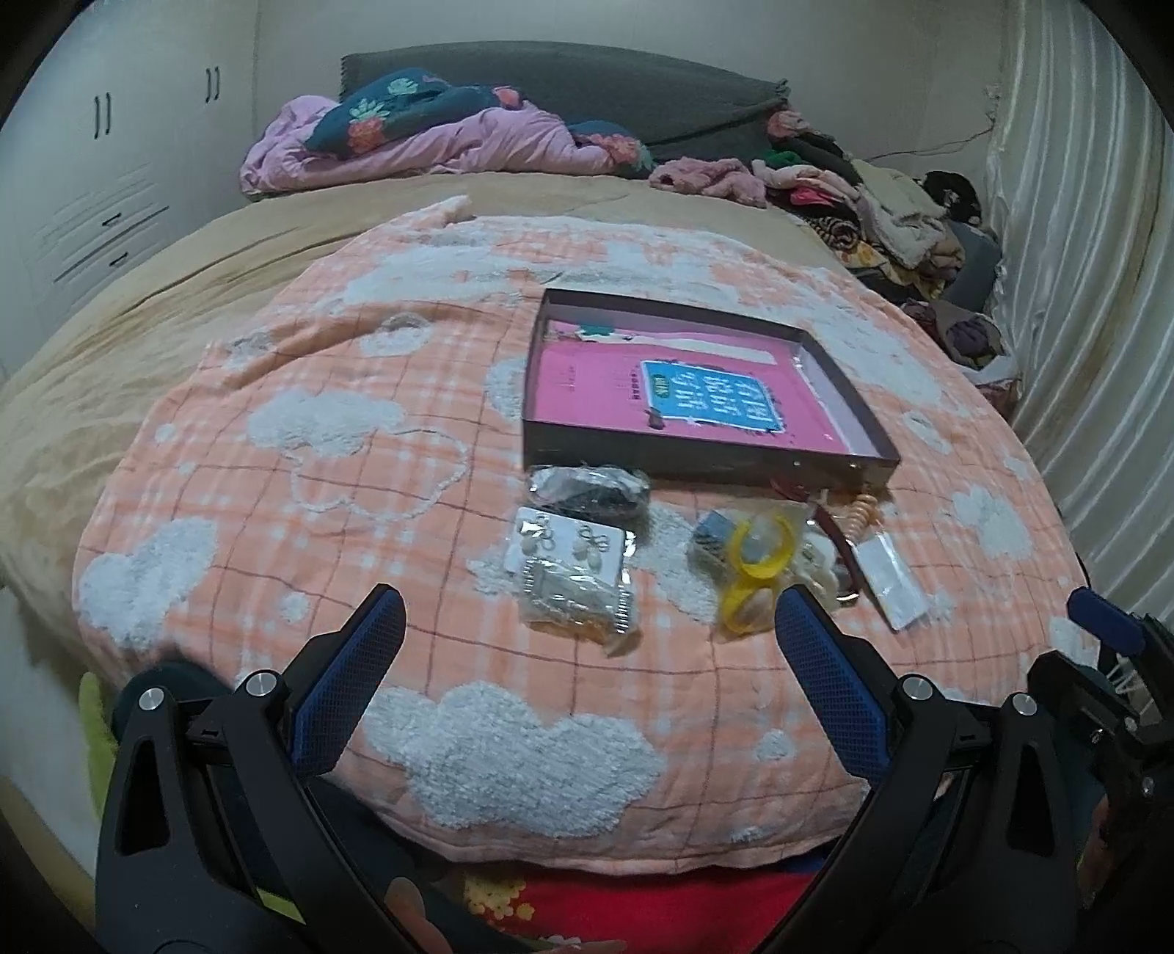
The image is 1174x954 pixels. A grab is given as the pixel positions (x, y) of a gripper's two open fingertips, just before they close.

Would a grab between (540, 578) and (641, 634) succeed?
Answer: No

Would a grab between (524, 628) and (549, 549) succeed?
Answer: Yes

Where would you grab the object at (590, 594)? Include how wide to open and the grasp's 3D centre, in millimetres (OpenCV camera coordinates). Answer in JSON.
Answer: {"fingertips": [[560, 640], [594, 567]], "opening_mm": 48, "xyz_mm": [-4, 73, 238]}

